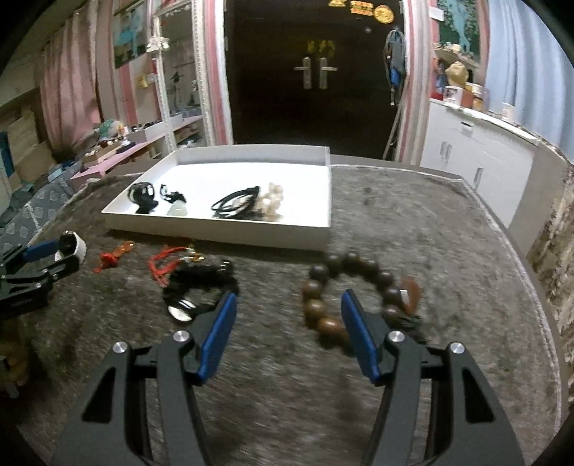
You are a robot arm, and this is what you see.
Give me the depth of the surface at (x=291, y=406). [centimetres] 11.6 cm
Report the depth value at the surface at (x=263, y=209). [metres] 0.250 m
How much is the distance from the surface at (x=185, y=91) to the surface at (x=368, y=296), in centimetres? 204.7 cm
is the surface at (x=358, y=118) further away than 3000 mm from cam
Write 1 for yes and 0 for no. 0
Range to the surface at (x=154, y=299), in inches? 7.1 in
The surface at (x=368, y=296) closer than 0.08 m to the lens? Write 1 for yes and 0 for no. 0
